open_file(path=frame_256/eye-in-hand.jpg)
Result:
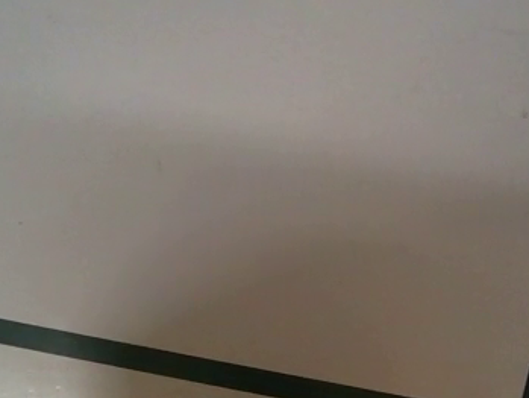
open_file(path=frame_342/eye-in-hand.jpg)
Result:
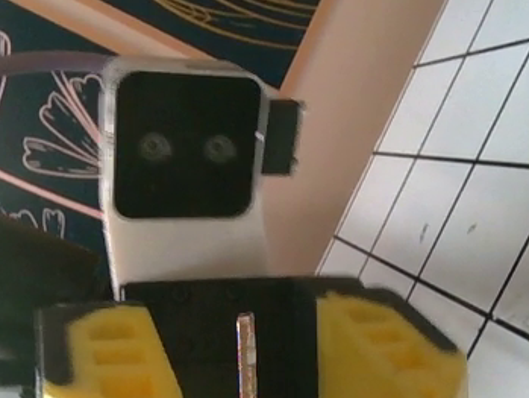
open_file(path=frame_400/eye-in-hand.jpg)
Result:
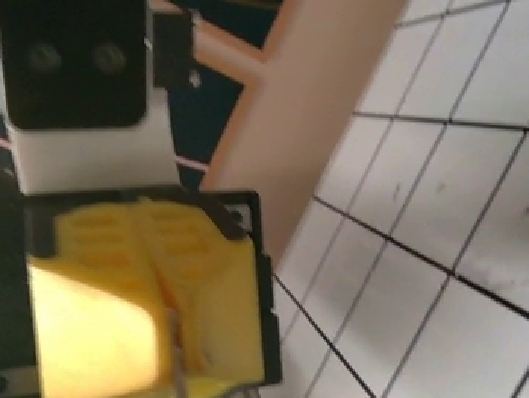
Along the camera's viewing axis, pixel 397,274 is 17.7 inches out.
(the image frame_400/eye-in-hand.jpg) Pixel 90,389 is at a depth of 4.5 inches.
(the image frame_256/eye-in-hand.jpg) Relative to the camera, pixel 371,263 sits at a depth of 3.5 inches.
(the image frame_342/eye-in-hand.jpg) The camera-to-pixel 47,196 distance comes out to 26.7 inches.
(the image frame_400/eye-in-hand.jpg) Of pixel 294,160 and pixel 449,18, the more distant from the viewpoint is pixel 294,160.
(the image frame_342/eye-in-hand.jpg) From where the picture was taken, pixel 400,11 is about 28.4 inches away.
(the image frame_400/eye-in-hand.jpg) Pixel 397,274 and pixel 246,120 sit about 13.3 inches from each other.
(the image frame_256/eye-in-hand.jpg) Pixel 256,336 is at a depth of 3.5 inches.
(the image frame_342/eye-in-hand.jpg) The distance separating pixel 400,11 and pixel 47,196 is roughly 18.0 inches.
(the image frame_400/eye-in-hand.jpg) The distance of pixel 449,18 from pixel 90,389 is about 20.7 inches.
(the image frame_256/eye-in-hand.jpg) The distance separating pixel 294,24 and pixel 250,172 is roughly 0.9 inches.
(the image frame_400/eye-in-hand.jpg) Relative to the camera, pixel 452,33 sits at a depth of 21.2 inches.
